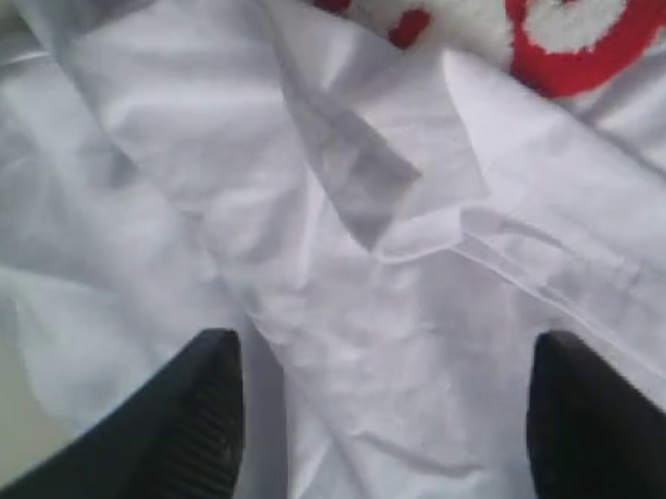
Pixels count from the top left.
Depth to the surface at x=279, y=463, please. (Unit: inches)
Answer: 8.5 inches
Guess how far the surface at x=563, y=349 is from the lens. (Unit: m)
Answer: 0.108 metres
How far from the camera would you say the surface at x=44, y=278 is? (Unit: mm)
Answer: 192 millimetres
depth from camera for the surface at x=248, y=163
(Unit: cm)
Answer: 17.3 centimetres
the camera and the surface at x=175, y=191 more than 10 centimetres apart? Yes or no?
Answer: Yes
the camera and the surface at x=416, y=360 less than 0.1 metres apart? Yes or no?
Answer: No
